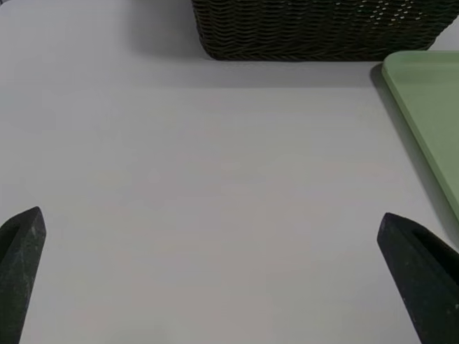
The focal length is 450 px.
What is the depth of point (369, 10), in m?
0.408
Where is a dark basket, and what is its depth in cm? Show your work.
Pixel: (277, 22)
Endpoints: (196, 21), (451, 21)
Apparent size = 451 - 196 = 255 px
Physical size ≈ 23.9 cm
Depth = focal length · physical size / apparent size = 450 · 23.9 / 255 = 42.2 cm
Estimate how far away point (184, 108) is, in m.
0.416
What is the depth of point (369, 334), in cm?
26.9
